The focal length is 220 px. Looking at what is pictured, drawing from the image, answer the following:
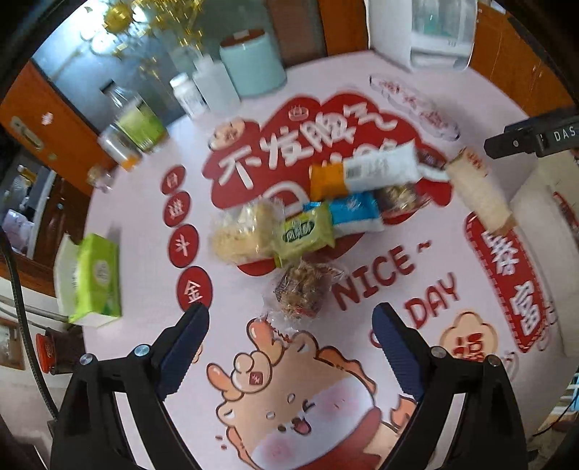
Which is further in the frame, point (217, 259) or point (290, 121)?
point (290, 121)

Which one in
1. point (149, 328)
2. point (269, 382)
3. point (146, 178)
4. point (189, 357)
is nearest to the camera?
point (189, 357)

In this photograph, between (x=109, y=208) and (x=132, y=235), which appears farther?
(x=109, y=208)

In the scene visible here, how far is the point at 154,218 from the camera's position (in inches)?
12.23

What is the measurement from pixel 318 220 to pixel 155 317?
242 mm

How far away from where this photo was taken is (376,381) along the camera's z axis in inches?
6.94

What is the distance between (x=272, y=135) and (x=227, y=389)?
35.1 cm

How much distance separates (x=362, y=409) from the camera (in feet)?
0.550

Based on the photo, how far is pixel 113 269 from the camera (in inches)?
10.94

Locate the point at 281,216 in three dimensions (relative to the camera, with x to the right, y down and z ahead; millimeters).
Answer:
(-7, -30, 232)

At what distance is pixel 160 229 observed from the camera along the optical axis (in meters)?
0.298

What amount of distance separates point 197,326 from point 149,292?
0.742 feet

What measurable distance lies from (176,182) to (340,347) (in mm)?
340

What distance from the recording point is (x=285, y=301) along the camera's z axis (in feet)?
0.646

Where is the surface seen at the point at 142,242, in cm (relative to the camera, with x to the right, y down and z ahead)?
(-23.1, -0.4, 30.0)

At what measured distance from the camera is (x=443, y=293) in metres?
0.190

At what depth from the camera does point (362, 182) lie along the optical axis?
219 millimetres
